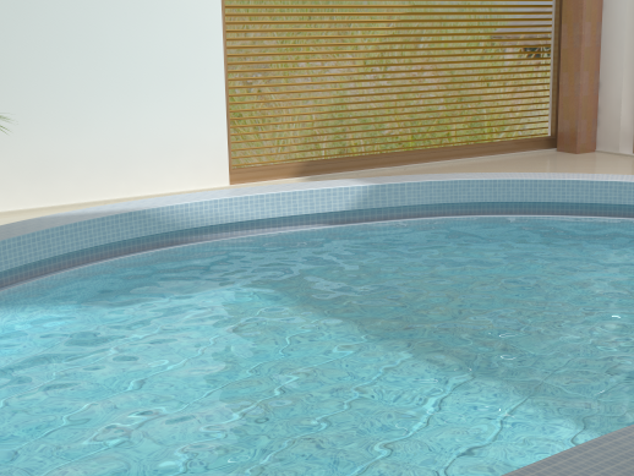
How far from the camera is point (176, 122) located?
30.1ft

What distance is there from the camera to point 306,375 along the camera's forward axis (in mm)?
5499

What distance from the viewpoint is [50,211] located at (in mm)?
8643

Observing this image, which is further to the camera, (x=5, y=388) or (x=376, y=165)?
(x=376, y=165)

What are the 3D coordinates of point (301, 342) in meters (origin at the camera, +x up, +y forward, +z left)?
(-0.58, 6.05, 0.08)

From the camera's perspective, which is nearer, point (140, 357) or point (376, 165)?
point (140, 357)

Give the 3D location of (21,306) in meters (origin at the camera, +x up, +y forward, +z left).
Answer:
(-0.43, 6.91, 1.82)

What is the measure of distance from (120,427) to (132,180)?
14.5 ft

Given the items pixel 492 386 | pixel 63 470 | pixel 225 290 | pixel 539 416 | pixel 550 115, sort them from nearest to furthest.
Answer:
pixel 63 470
pixel 539 416
pixel 492 386
pixel 225 290
pixel 550 115

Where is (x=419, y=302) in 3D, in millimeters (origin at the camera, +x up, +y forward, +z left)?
(-407, 6782, -642)

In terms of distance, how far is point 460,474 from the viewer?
4.27 m

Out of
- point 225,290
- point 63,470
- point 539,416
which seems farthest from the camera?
point 225,290

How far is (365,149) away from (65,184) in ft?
28.7

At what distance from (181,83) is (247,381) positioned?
4.28m

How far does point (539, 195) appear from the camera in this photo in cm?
940

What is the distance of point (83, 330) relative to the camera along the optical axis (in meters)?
6.36

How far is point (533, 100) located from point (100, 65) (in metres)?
9.22

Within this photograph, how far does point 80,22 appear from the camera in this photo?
28.3ft

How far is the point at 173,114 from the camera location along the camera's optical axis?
9.16m

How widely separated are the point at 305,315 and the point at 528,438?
2239 mm

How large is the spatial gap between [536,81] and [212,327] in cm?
1119

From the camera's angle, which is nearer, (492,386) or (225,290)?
(492,386)

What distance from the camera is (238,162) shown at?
682 inches
